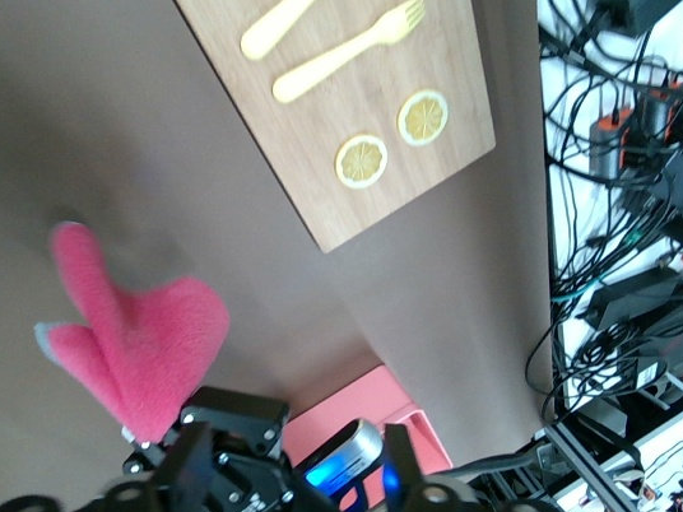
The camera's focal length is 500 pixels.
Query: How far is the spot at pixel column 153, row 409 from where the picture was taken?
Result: 30.2 centimetres
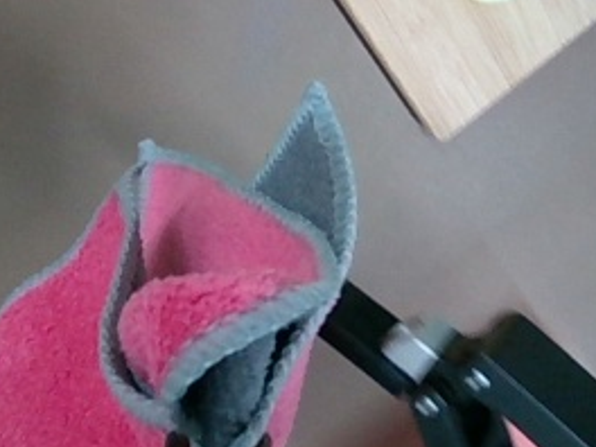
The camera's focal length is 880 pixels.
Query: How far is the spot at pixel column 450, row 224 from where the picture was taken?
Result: 56.6 centimetres
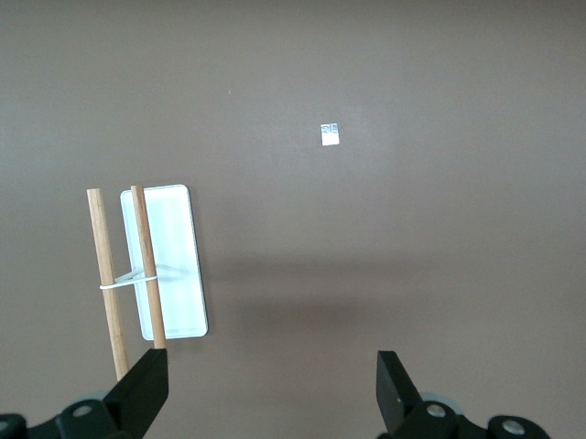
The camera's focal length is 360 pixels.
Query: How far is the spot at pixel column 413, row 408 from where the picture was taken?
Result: 11.0 centimetres
